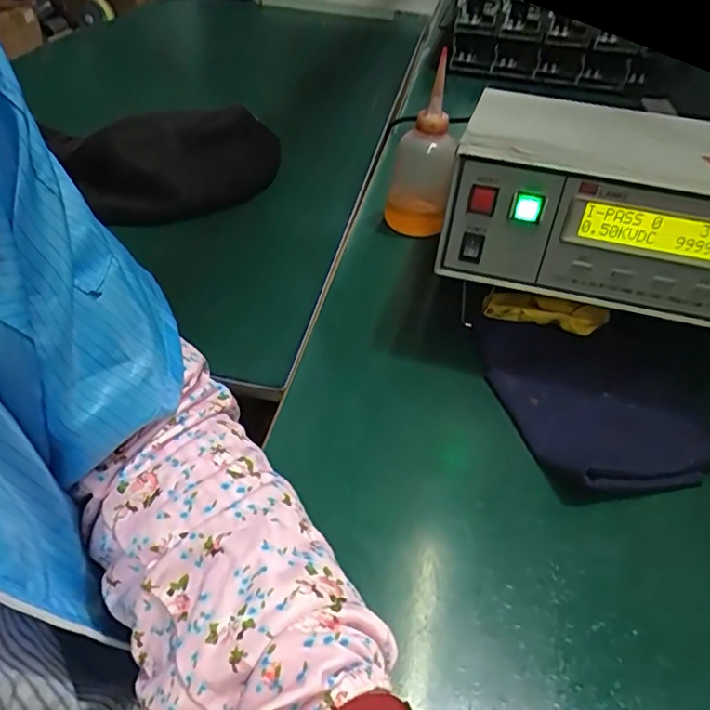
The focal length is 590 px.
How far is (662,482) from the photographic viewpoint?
1.239 feet

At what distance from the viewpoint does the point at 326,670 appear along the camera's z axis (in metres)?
0.207

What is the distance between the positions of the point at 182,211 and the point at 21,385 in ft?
1.329

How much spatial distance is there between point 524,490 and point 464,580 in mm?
80

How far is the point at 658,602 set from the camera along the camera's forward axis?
31.8 centimetres

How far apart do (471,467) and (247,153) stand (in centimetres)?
45.9

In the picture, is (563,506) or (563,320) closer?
(563,506)

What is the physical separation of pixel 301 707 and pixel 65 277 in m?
0.188

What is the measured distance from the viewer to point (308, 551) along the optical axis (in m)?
0.261

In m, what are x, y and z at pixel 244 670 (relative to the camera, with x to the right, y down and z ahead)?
(-0.041, 0.118, 0.219)

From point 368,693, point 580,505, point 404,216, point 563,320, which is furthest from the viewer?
point 404,216

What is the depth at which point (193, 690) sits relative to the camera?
0.224 m

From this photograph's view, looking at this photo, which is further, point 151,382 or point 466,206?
point 466,206

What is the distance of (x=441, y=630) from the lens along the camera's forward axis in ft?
0.996

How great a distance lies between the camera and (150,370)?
11.37 inches

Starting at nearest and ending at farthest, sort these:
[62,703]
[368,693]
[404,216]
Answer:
[368,693] → [62,703] → [404,216]

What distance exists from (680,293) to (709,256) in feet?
0.092

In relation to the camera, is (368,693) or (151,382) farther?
(151,382)

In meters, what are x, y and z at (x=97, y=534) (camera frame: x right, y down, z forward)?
(-0.126, 0.088, 0.288)

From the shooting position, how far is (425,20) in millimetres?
1362

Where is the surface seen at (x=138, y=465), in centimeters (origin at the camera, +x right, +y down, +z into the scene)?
(-10.6, 5.4, 28.9)

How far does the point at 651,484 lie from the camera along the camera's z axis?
37.5 cm

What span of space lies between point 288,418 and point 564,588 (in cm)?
21.4
